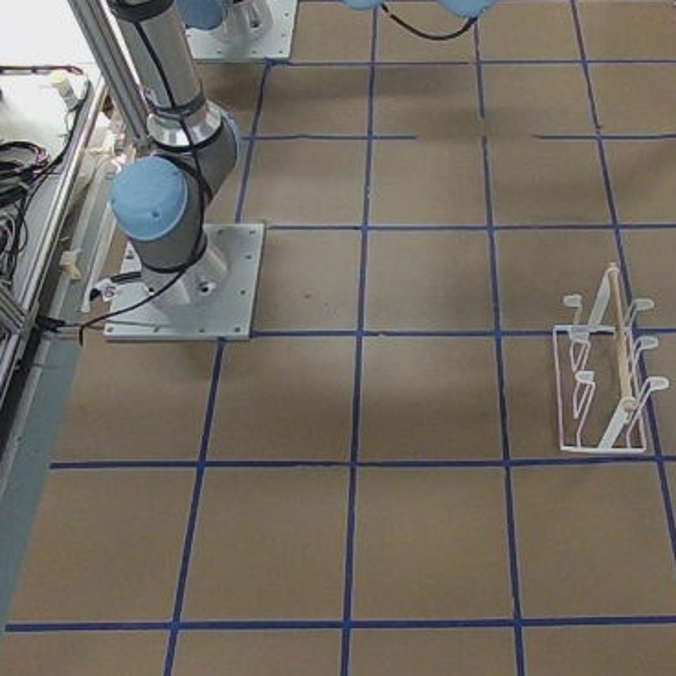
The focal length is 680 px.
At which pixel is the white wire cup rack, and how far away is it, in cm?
(601, 390), 111.8 cm
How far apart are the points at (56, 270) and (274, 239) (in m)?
1.239
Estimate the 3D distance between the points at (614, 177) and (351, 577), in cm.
92.4
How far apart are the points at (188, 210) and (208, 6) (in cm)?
54.6
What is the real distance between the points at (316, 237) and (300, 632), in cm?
70.8
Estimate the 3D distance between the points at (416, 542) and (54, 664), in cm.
51.8
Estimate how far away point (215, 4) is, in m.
1.338
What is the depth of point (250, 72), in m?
1.521
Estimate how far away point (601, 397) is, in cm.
111.6
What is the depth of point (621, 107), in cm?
146.7
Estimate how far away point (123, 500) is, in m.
1.034
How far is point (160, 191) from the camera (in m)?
1.028
